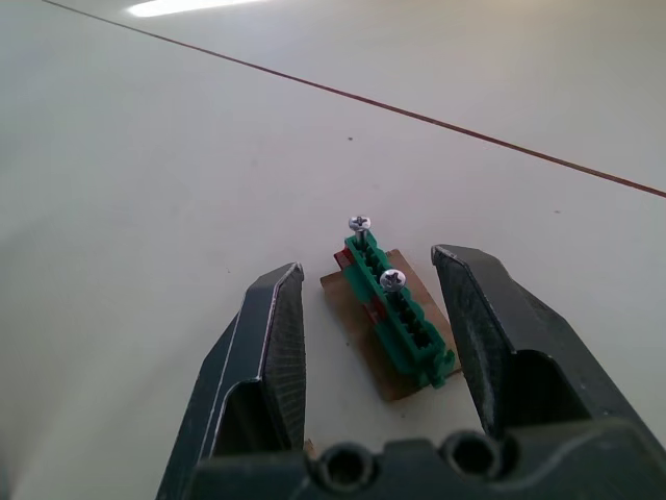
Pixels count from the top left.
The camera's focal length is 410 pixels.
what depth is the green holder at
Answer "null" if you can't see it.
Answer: It's roughly 10.7 cm from the lens.
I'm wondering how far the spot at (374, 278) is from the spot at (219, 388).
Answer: Estimated: 6.1 cm.
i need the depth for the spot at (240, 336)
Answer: It's roughly 7.0 cm from the lens.
